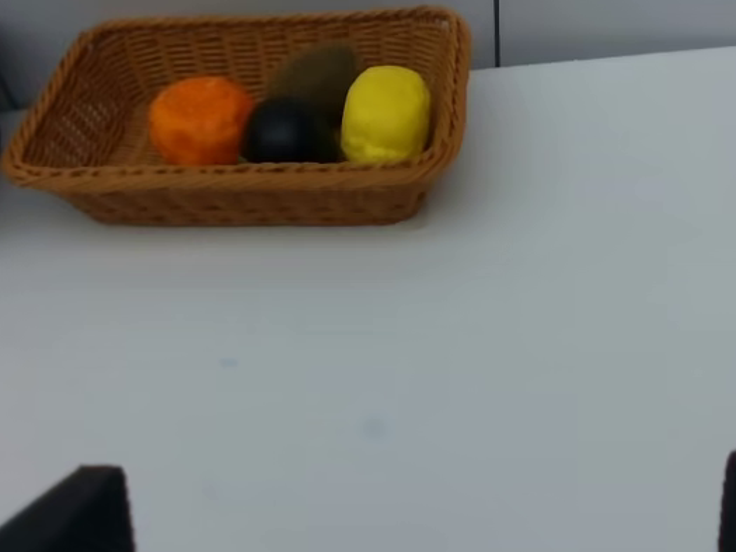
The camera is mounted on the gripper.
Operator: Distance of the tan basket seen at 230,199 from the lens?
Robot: Depth: 540 millimetres.
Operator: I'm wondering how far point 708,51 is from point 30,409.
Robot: Close to 536 millimetres.
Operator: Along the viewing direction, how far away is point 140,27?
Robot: Roughly 656 millimetres from the viewpoint.
